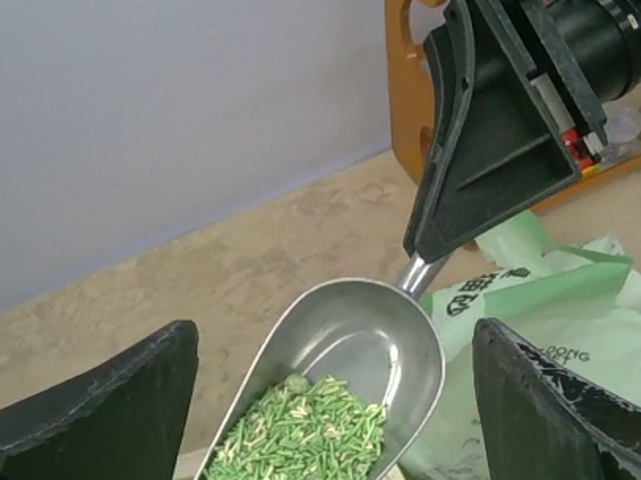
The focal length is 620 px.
Operator: Estimate the true distance between the spot at (x=446, y=392) and the spot at (x=319, y=406).
Robot: 0.135 m
Operator: Is the distance from the camera to the spot at (x=319, y=406) greater than the distance to the spot at (x=485, y=397)? Return a boolean.
Robot: true
Operator: For this image, determine the depth of the spot at (x=363, y=292).
Robot: 0.292 m
Operator: How far into the scene is the spot at (x=103, y=351), counting from the camera?
Robot: 0.710 m
Operator: depth check: the spot at (x=414, y=357) vs the spot at (x=446, y=392), which is farther
Robot: the spot at (x=446, y=392)
Operator: Please tell me the depth of the spot at (x=371, y=461) as seen from the camera.
Robot: 0.278 m
Operator: How far is the spot at (x=371, y=461) located from the spot at (x=414, y=357)?
Robot: 0.051 m
Operator: I want to know how far the spot at (x=363, y=292) is from the spot at (x=103, y=351).
Robot: 0.504 m
